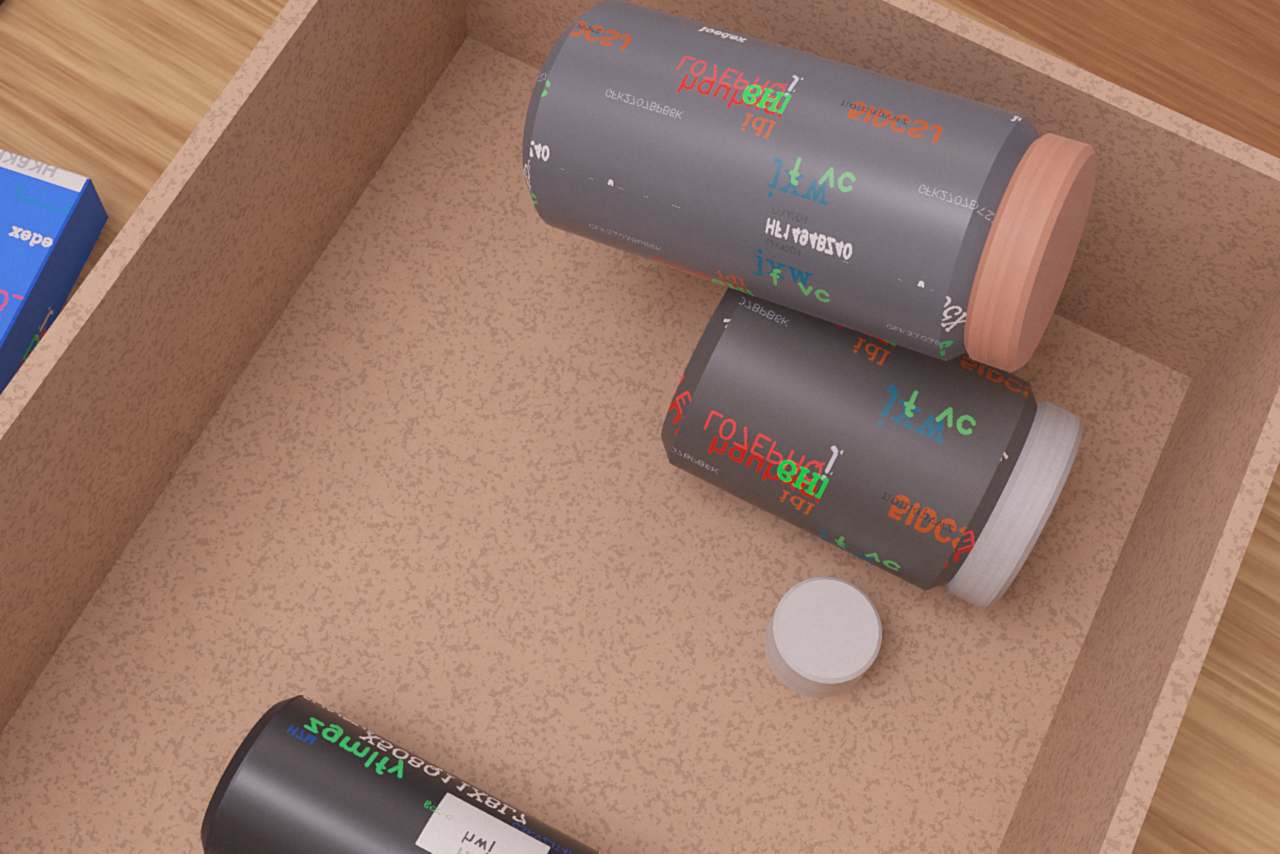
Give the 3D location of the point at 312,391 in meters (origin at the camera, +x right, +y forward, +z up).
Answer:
(-0.109, 0.555, 0.012)

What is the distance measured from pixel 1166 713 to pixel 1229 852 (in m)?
0.136

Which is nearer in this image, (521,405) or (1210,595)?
(1210,595)

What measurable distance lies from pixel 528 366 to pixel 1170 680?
24.0 centimetres

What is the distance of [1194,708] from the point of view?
538 millimetres

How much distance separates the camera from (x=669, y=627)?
53.3 centimetres

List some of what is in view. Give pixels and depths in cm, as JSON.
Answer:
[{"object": "jar", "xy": [808, 182], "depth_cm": 44.4}]

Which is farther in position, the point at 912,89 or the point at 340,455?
the point at 340,455

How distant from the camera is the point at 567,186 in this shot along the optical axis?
47.7 centimetres

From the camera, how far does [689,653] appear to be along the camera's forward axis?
1.739 ft

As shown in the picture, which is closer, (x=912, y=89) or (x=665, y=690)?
(x=912, y=89)

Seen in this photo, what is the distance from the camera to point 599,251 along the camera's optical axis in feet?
1.910

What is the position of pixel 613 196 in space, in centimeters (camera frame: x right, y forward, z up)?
(-0.7, 47.1, 6.5)

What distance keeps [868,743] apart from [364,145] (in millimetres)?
258

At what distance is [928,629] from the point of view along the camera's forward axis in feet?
1.767

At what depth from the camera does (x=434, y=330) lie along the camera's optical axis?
0.566 meters

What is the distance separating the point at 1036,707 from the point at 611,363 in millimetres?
179

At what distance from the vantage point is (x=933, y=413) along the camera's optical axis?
488mm
